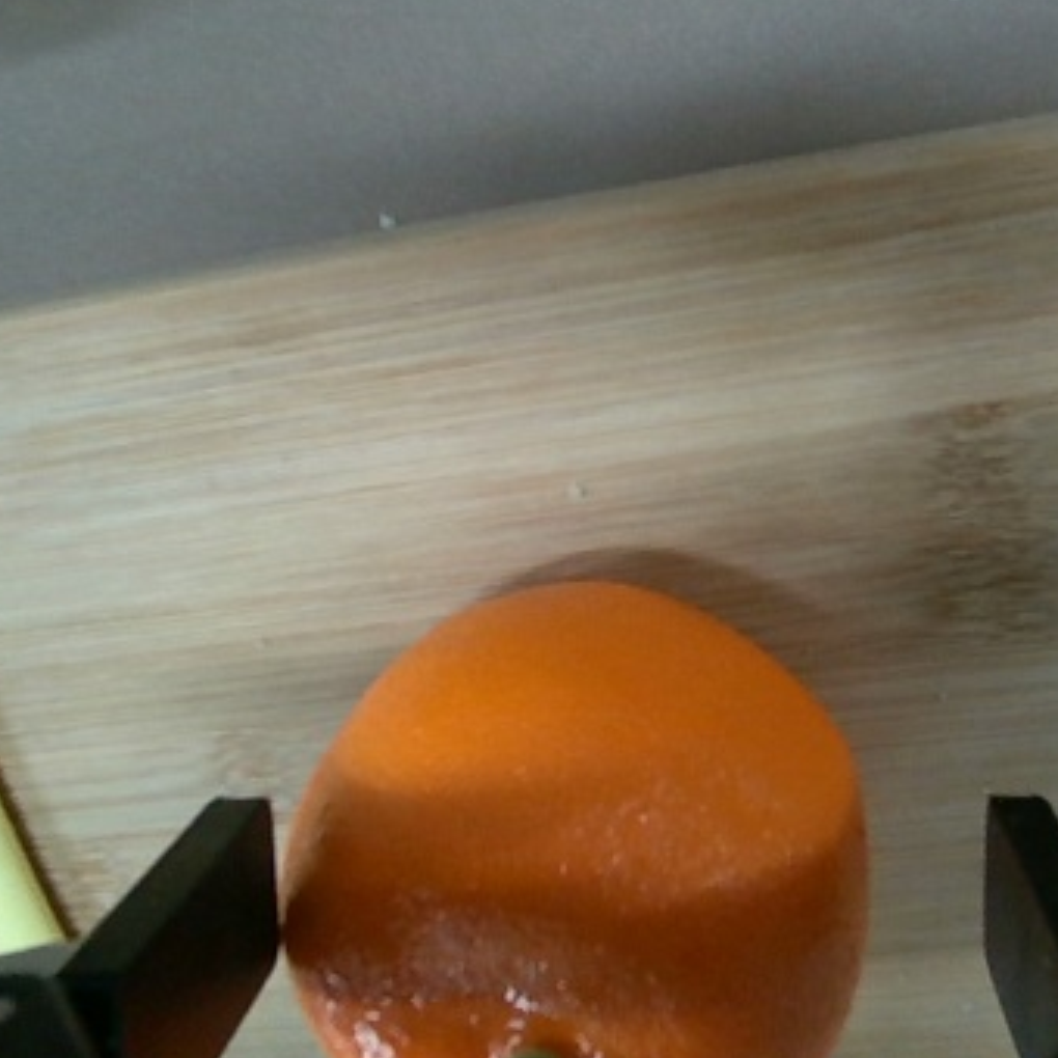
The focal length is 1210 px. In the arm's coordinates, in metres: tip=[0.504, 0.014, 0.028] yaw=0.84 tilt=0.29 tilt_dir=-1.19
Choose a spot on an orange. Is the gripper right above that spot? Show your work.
Orange: at (583, 838)
Where the gripper would land: (634, 824)
Offset right in the picture ≈ 0.000 m
Offset up in the picture ≈ 0.021 m
Picture right, in the arm's axes = (cos(yaw), sin(yaw)) = (cos(0.84), sin(0.84)) = (0.667, 0.745)
Picture up, in the arm's axes = (-sin(yaw), cos(yaw)) = (-0.745, 0.667)
Move = offset right * picture right + offset up * picture up = 0.000 * (0.667, 0.745) + 0.021 * (-0.745, 0.667) = (-0.016, 0.014) m
Target = tip + move = (0.504, 0.014) + (-0.016, 0.014) = (0.488, 0.028) m
Distance to move = sqrt((-0.016)^2 + 0.014^2) = 0.021 m
Lined up (within 0.02 m)? 0.021 >= 0.02, so no
